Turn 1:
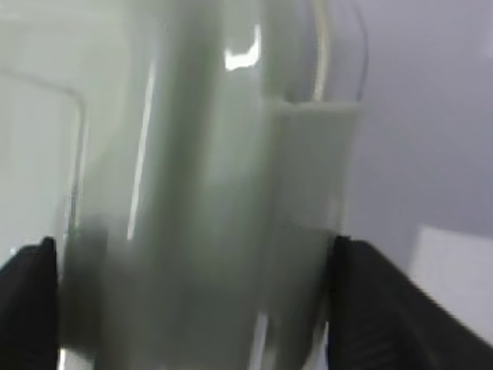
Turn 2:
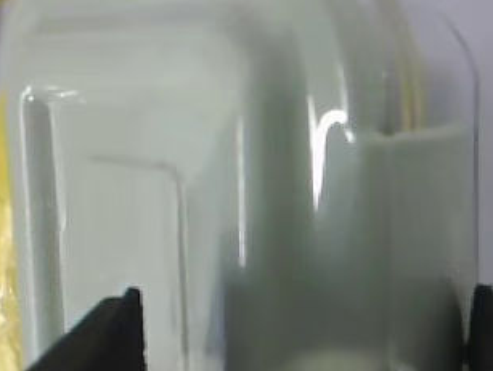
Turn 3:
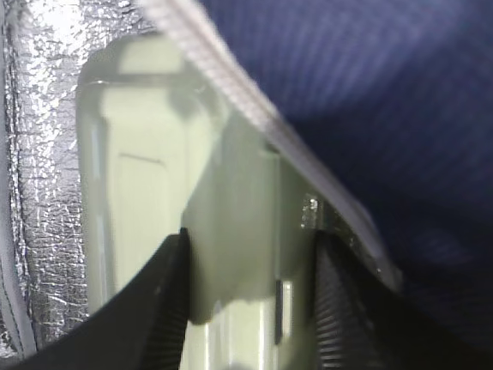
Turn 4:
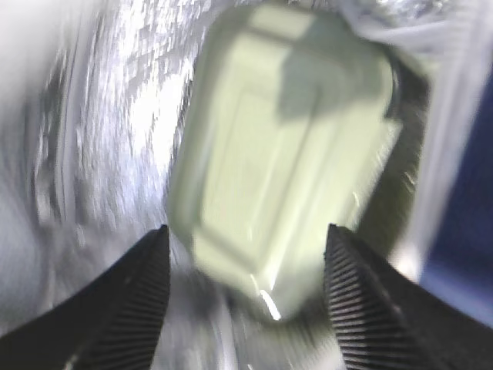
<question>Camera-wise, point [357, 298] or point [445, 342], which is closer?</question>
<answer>Point [445, 342]</answer>
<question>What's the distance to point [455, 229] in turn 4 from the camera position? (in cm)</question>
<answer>Around 15.0 cm</answer>
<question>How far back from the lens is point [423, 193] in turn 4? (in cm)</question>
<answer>Around 15.7 cm</answer>
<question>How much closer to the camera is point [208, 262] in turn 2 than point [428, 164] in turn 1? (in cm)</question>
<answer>2.7 cm</answer>
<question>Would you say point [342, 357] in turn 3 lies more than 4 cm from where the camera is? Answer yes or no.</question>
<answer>Yes</answer>
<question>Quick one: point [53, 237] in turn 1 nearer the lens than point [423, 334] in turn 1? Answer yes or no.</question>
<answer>No</answer>
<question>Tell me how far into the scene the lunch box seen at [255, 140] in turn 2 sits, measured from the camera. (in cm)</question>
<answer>Around 10.2 cm</answer>
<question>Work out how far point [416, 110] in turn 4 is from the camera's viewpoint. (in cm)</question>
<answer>Around 15.3 cm</answer>
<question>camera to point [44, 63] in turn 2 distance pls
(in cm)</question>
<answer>Around 13.8 cm</answer>
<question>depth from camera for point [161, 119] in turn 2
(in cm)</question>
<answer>Around 11.7 cm</answer>
